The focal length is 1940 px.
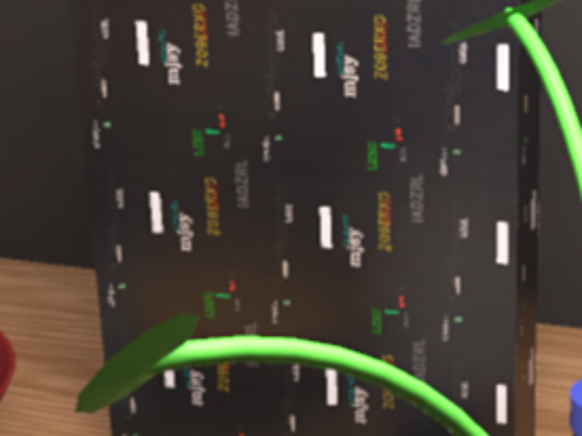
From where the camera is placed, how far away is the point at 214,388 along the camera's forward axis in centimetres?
95.3

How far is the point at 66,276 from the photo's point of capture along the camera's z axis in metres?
1.198

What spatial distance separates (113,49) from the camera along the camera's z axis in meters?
0.896

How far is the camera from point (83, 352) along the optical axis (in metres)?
1.103

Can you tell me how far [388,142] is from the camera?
0.873m

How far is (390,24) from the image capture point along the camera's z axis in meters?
0.850
